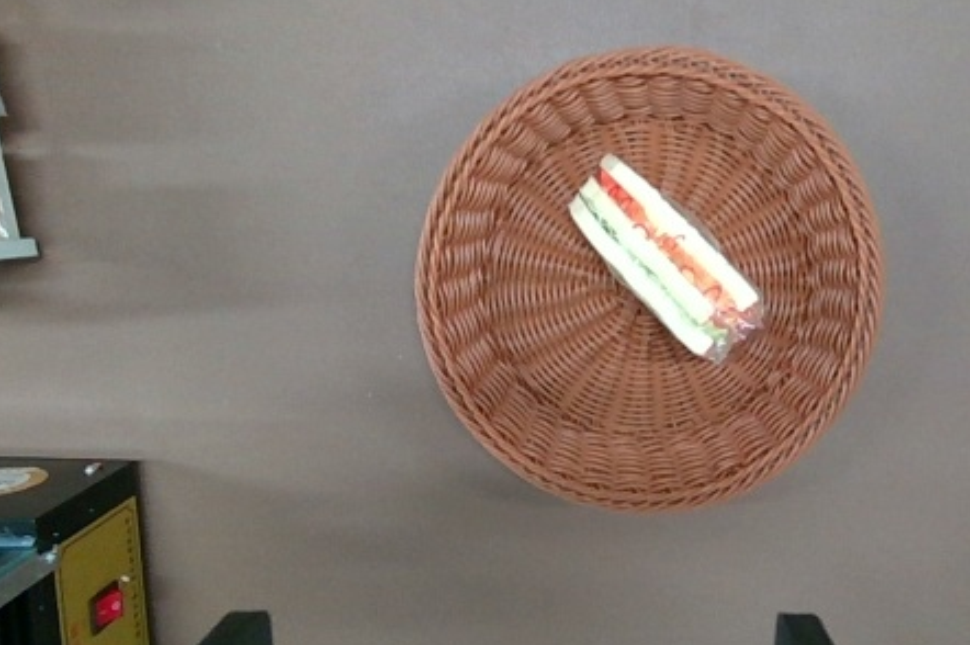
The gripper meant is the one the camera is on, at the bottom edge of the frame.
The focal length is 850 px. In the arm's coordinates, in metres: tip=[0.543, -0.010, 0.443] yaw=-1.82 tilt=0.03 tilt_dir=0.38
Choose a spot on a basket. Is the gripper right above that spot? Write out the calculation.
Basket: at (556, 365)
Going straight down, the gripper lands at: (582, 340)
Offset right in the image ≈ -0.018 m
Offset up in the image ≈ -0.017 m
Image right, in the arm's axes = (cos(yaw), sin(yaw)) = (cos(-1.82), sin(-1.82)) = (-0.247, -0.969)
Image up, in the arm's axes = (-sin(yaw), cos(yaw)) = (0.969, -0.247)
Move = offset right × image right + offset up × image up = -0.018 × (-0.247, -0.969) + (-0.017) × (0.969, -0.247) = (-0.012, 0.022) m
New position = tip + move = (0.543, -0.010) + (-0.012, 0.022) = (0.531, 0.012) m
Distance to move = √((-0.012)² + 0.022²) = 0.025 m
Lined up (within 0.02 m)? 0.025 ≥ 0.02, so no
